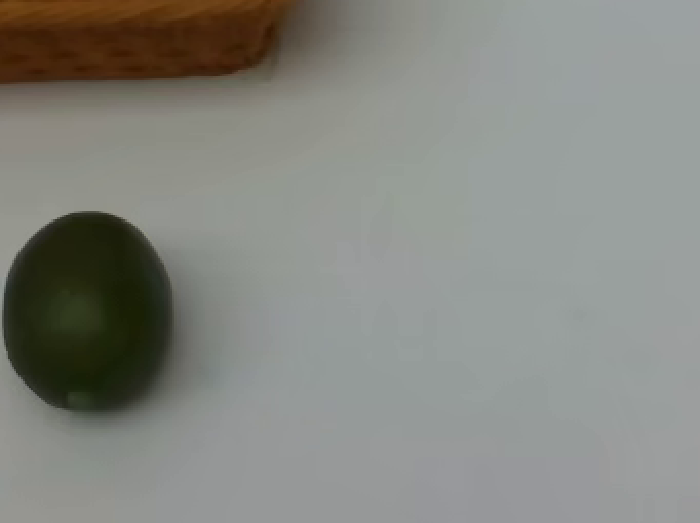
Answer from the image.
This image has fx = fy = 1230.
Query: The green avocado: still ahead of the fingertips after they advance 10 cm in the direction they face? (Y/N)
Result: Y
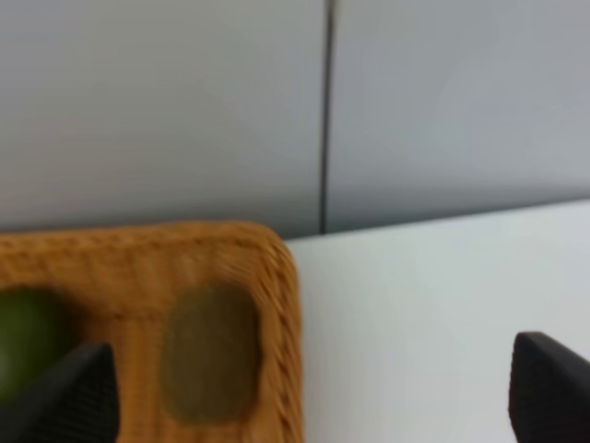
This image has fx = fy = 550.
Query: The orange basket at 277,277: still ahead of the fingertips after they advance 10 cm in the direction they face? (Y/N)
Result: Y
